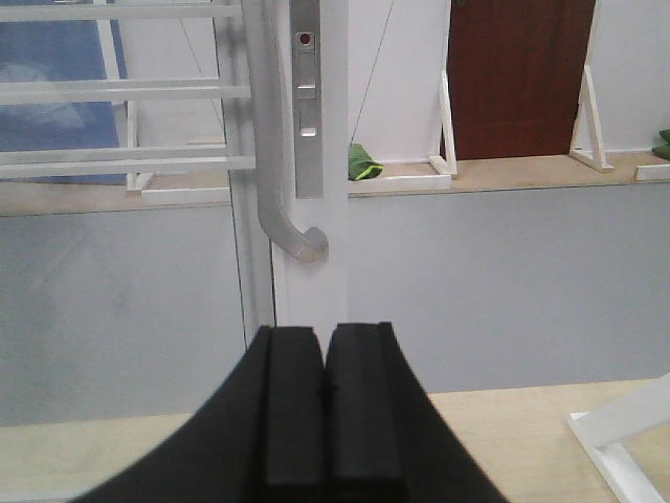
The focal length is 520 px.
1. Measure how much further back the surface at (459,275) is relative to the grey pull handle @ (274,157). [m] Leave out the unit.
1.51
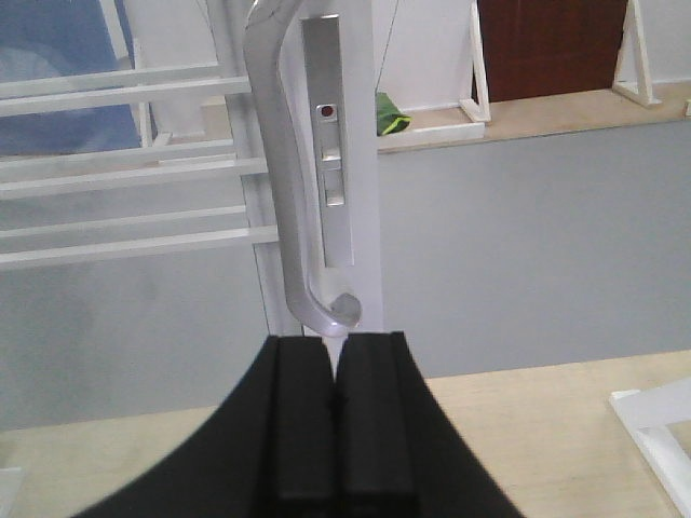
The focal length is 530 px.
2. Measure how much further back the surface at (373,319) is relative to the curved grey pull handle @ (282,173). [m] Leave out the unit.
0.14
